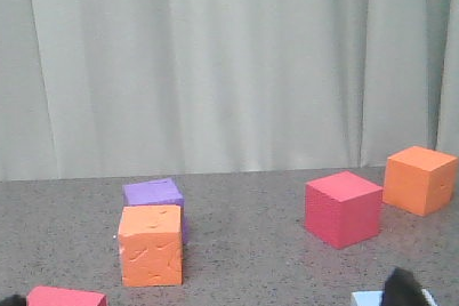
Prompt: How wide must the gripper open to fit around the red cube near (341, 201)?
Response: 8.2 cm or so.

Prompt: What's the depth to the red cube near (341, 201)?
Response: The depth is 59.4 cm.

